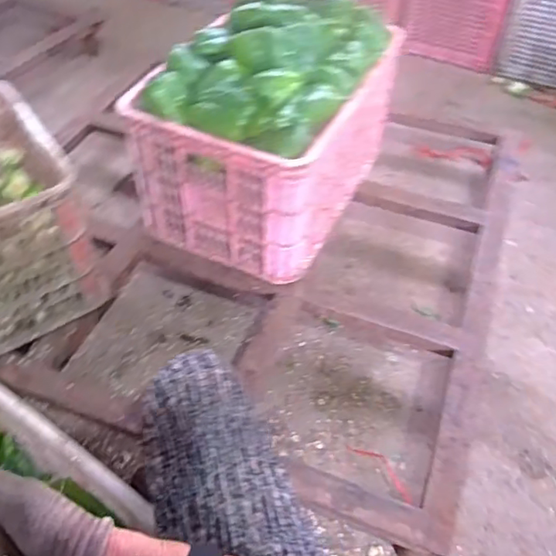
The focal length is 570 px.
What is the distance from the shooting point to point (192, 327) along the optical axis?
3.674 feet

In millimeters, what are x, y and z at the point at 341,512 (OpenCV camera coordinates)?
(89, 328, 810)

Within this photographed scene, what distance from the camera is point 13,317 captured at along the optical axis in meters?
0.932

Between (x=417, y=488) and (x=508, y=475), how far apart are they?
0.169m

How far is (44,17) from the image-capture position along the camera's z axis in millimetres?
1893

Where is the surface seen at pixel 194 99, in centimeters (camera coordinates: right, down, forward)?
(-13.3, -28.4, 90.3)

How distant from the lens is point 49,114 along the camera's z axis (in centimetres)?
174.5

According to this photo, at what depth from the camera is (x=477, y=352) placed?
1004 millimetres

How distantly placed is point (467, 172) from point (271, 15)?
67.3 centimetres

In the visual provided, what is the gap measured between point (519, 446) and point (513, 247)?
0.488 m

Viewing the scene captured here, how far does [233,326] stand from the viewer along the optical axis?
1.134 meters

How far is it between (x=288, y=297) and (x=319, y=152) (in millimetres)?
273

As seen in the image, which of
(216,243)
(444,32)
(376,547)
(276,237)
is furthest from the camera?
(444,32)

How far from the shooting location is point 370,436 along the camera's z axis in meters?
1.008

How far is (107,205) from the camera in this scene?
4.479 ft

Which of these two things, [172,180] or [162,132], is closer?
[162,132]

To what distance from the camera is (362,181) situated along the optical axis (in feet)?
4.041

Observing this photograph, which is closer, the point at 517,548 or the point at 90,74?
the point at 517,548

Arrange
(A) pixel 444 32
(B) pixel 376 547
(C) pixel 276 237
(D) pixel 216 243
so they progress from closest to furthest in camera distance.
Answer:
(B) pixel 376 547 → (C) pixel 276 237 → (D) pixel 216 243 → (A) pixel 444 32

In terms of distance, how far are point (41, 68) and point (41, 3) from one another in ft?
1.131

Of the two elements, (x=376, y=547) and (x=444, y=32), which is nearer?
(x=376, y=547)

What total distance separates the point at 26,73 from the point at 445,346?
1415 millimetres

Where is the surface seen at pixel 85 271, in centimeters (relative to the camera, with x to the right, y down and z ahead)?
(-32.4, -1.2, 96.3)
